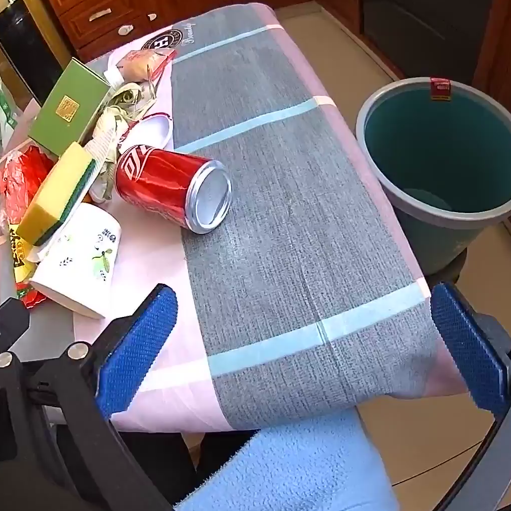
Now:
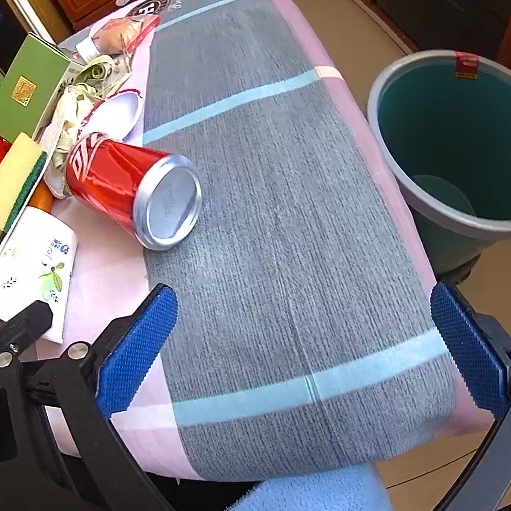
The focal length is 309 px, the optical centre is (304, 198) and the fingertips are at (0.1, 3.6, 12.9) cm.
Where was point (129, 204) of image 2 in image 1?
[181, 196]
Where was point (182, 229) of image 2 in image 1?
[218, 218]
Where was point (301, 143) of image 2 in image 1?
[305, 155]
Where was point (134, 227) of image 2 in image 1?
[185, 214]
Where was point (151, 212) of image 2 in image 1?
[198, 203]
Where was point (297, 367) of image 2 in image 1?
[309, 317]
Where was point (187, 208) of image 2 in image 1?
[221, 202]
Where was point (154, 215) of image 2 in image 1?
[199, 206]
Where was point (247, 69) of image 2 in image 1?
[258, 99]
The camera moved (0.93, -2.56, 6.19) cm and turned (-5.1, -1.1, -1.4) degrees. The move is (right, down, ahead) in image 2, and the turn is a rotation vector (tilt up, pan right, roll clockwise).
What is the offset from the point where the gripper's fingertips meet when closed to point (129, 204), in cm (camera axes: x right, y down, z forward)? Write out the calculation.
Match in image 1: (181, 196)
Lens distortion: too large to triangulate
Estimated depth ≈ 14.0 cm
Right of the camera ≈ -9.0 cm
Down from the camera ≈ 0.3 cm
Offset = (right, down, depth) − fingertips = (-9.0, 0.3, 14.0) − (0.1, 3.6, 12.9) = (-9.1, -3.3, 1.1) cm
Between the fingers? no
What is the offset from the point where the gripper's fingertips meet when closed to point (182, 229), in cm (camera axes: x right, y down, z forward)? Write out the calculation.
Match in image 1: (218, 218)
Lens distortion: too large to triangulate
Estimated depth ≈ 17.5 cm
Right of the camera ≈ -7.3 cm
Down from the camera ≈ 1.9 cm
Offset = (right, down, depth) − fingertips = (-7.3, 1.9, 17.5) − (0.1, 3.6, 12.9) = (-7.4, -1.7, 4.6) cm
Between the fingers? no
